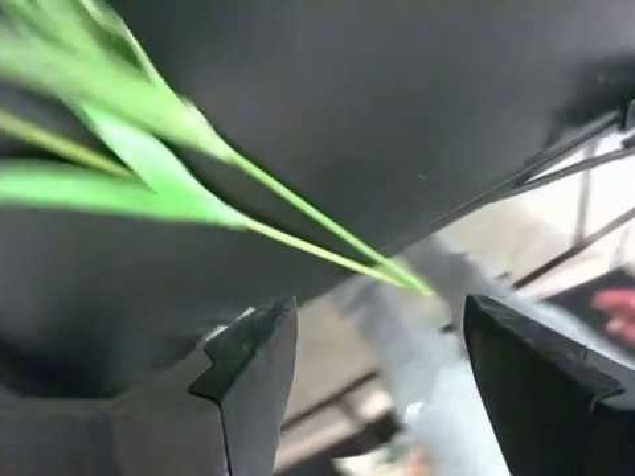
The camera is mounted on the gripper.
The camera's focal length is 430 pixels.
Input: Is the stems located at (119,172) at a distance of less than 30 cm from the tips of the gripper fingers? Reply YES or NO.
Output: YES
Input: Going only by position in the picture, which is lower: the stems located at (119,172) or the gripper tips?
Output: the gripper tips
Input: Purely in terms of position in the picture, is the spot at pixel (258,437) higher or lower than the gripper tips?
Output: lower
